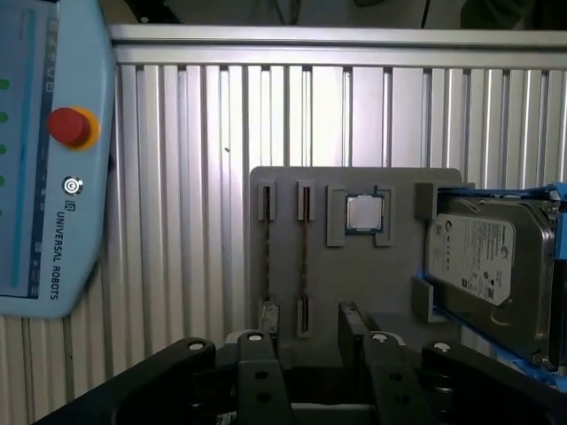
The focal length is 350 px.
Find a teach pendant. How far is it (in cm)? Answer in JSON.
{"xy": [44, 177], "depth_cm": 30.4}
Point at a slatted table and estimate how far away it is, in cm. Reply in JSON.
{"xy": [177, 177], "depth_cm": 33.8}
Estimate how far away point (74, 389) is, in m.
0.349
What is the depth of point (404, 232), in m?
0.343
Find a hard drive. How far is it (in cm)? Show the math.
Position in the image: (483, 257)
Opposite edges: (494, 343), (496, 195)
Size in the image = √((496 - 494)² + (343 - 195)²) = 148 px
Real size ≈ 10.3 cm
Depth = focal length · real size / size in the image = 350 · 10.3 / 148 = 24.4 cm
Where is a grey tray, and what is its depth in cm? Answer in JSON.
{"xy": [354, 283], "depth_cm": 34.6}
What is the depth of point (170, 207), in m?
0.339
